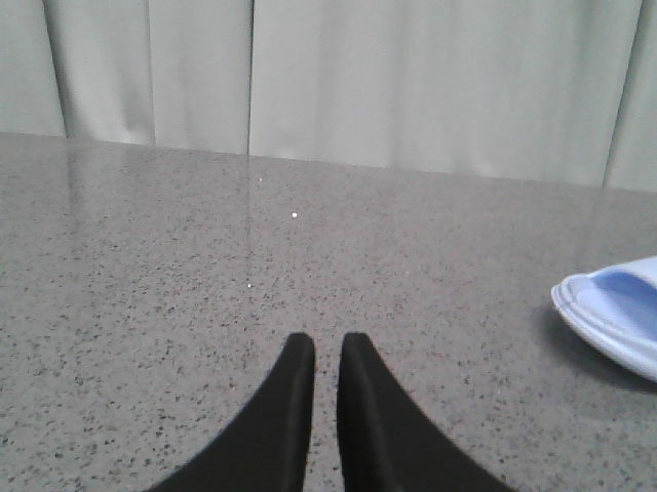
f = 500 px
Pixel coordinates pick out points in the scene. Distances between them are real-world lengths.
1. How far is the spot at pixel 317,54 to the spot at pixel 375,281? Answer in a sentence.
That's roughly 33.0cm.
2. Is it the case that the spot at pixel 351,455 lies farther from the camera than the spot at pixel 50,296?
No.
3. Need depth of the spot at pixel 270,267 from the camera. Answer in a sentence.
Its depth is about 36.2cm.
